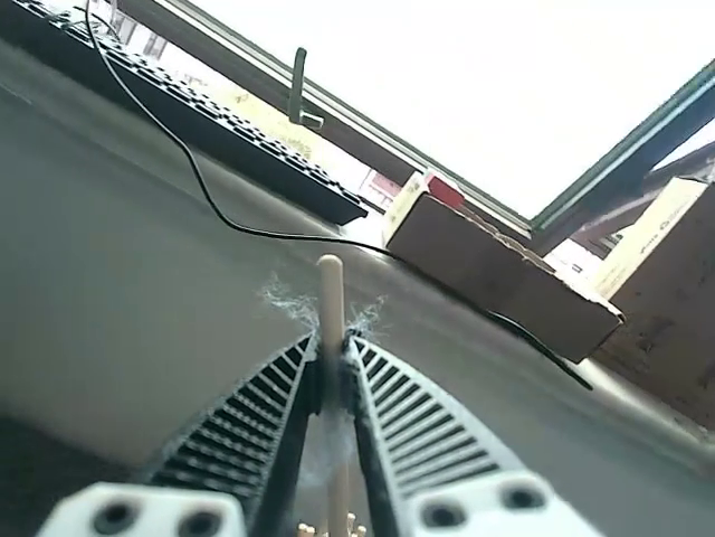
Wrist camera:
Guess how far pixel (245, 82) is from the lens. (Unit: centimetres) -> 69.4 centimetres
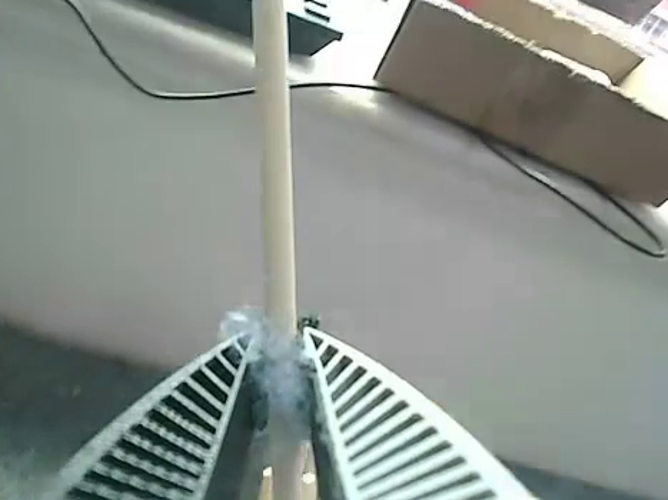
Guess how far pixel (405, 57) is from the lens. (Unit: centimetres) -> 33.5 centimetres
